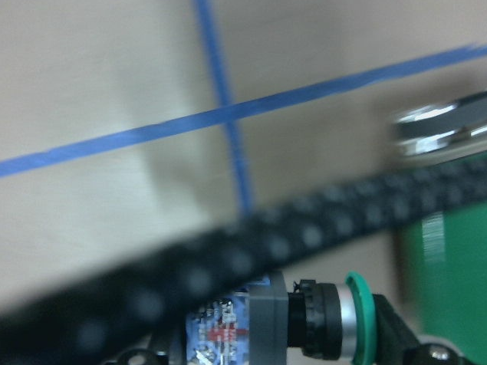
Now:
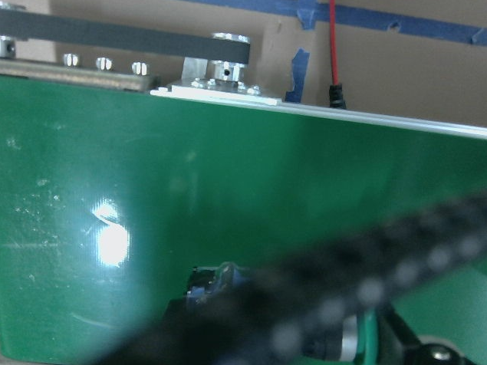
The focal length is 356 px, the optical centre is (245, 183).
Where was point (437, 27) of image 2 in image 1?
out of view
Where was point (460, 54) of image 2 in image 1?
out of view
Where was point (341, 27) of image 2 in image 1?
out of view
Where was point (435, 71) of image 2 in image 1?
out of view
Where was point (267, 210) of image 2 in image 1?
out of view
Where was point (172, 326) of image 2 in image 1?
on the gripper
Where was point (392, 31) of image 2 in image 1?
out of view
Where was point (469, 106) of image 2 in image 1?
out of view
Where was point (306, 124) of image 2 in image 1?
out of view
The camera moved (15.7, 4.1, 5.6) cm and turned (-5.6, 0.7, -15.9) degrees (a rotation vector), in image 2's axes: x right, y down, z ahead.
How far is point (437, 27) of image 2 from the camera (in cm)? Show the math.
In image 1: out of view, so can't triangulate
Depth ~ 21.1 cm
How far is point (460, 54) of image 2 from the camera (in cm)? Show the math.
In image 1: out of view, so can't triangulate
Depth ~ 21.7 cm
